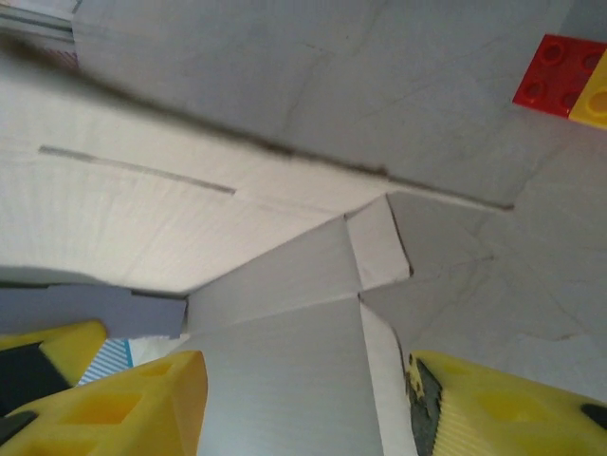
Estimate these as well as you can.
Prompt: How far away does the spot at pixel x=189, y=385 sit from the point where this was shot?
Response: 0.081 m

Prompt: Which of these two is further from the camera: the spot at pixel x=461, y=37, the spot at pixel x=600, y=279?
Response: the spot at pixel x=461, y=37

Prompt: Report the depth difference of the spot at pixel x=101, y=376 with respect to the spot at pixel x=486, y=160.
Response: 0.468 m

